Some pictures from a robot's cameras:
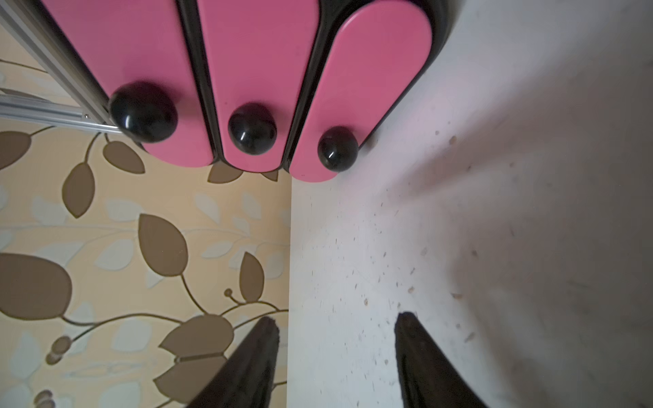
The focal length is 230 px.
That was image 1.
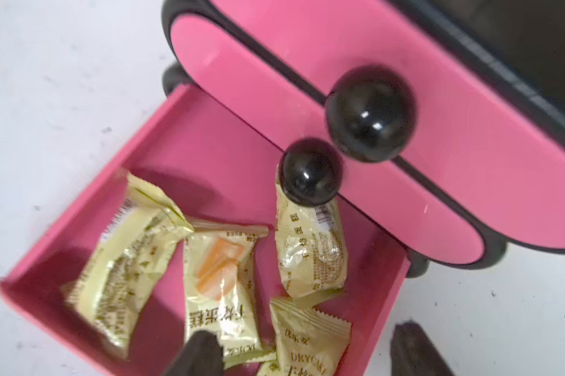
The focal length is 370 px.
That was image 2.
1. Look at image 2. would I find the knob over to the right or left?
right
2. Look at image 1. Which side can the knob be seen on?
left
